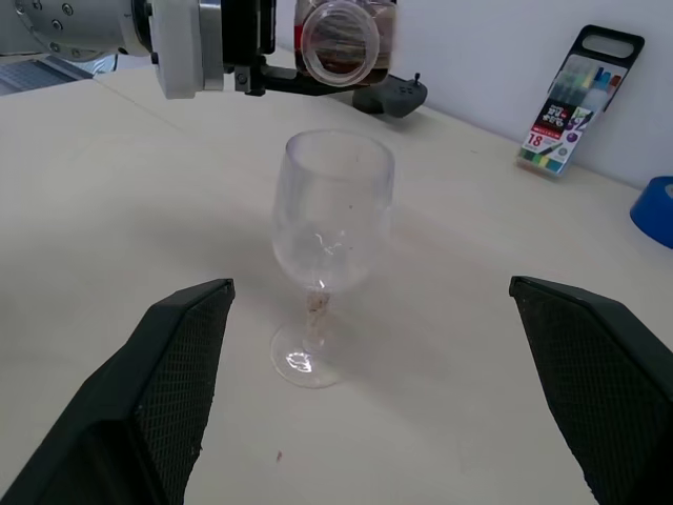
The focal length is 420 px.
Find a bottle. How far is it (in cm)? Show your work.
Pixel: (344, 37)
Endpoints: (294, 43), (392, 43)
Size in pixels = 392 - 294 = 98 px
Real size: about 5.2 cm
Distance = focal length * real size / size in pixels = 420 * 5.2 / 98 = 22.3 cm
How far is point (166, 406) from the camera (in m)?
0.066
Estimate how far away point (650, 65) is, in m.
0.530
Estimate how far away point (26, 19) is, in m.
0.231
